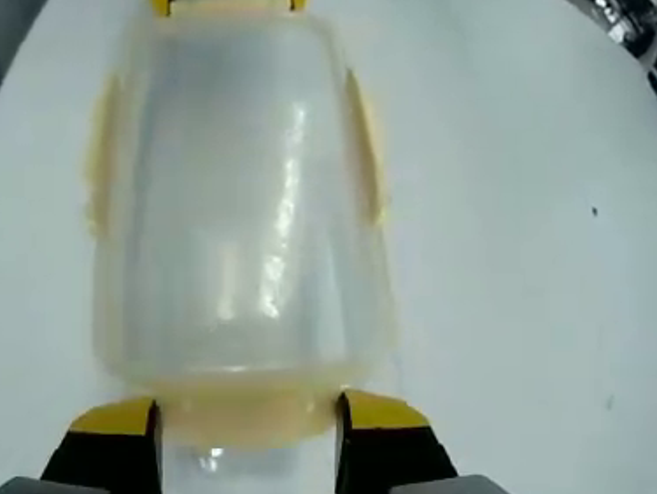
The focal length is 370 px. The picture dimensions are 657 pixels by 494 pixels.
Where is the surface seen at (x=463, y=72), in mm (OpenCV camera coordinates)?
(142, -166, 324)

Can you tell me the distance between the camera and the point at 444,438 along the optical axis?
0.759 ft

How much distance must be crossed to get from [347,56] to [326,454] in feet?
0.967

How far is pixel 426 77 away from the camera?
30.3cm

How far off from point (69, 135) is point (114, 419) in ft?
0.673

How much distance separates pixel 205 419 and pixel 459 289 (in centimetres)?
20.3

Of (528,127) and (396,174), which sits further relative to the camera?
(528,127)

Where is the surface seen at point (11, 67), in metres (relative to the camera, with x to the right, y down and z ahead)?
(-0.247, -0.145, 0.189)

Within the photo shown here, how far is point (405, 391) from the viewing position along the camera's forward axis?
0.230m

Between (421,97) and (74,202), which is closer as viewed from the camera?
(74,202)

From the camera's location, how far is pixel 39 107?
192mm

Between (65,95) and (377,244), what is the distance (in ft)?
0.805

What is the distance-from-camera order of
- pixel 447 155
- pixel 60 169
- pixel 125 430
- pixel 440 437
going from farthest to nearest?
pixel 447 155 → pixel 440 437 → pixel 60 169 → pixel 125 430

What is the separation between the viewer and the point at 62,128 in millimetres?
195

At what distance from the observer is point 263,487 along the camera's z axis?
0.188 meters

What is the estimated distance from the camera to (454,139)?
0.963 ft

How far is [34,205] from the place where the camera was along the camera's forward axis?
0.179 m

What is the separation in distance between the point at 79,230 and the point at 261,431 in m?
0.164

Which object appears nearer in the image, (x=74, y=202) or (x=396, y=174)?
(x=74, y=202)

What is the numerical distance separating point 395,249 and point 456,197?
0.074 meters

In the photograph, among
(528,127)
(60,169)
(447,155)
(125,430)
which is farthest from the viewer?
(528,127)

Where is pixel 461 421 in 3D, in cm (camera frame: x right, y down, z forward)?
(10.3, 12.6, 23.8)

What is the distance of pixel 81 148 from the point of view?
19.7 cm
